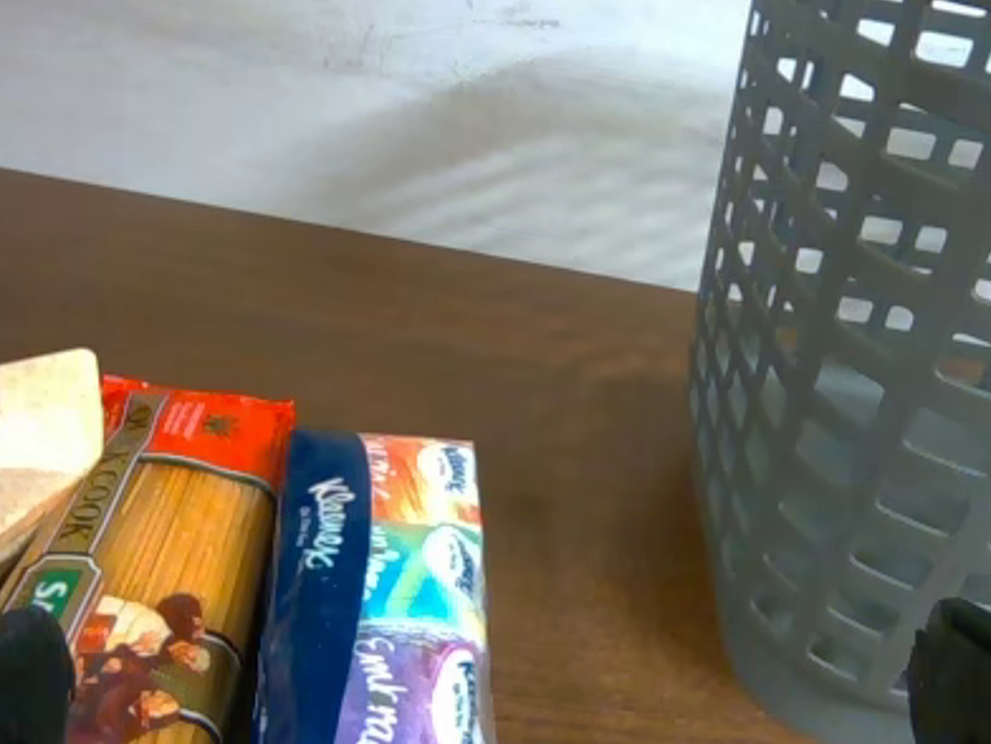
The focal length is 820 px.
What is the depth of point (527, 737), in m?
0.282
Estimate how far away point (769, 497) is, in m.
0.283
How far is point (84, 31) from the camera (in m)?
0.575
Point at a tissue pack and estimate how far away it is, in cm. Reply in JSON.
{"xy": [375, 638], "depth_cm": 23.0}
